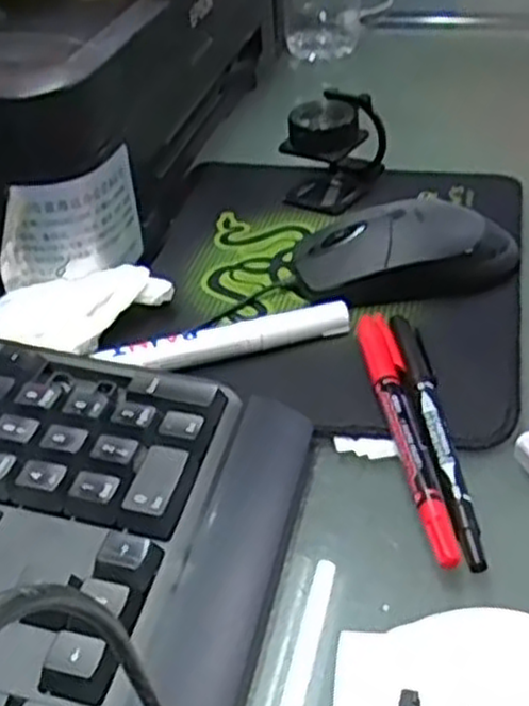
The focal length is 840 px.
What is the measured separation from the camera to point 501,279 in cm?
42.9

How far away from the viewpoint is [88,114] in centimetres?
37.9

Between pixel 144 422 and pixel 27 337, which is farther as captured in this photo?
pixel 27 337

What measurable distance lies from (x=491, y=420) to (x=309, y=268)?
0.12 m

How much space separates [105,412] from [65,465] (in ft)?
0.10

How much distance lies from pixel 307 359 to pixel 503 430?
0.10 metres

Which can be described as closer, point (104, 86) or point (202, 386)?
point (202, 386)

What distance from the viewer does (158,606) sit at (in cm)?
26.0

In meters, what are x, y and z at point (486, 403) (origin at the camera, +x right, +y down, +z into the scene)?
(0.093, 0.021, 0.350)

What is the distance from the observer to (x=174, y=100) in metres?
0.51

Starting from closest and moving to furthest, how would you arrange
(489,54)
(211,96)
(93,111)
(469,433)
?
(469,433)
(93,111)
(211,96)
(489,54)

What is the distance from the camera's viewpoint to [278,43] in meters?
0.72

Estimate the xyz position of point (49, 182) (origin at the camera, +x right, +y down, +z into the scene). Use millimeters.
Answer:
(-96, -76, 378)

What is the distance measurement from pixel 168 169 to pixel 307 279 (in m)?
0.14

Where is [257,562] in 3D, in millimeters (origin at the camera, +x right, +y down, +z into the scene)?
(-3, 72, 287)

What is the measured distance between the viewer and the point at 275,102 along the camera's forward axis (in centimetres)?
70.0

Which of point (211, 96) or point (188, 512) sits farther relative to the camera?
point (211, 96)

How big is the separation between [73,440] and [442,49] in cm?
66.7

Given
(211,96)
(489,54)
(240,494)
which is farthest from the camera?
(489,54)

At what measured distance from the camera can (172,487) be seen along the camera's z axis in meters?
0.29

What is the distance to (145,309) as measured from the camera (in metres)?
0.41

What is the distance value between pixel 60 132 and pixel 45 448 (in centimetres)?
14.8

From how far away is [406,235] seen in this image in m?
0.41
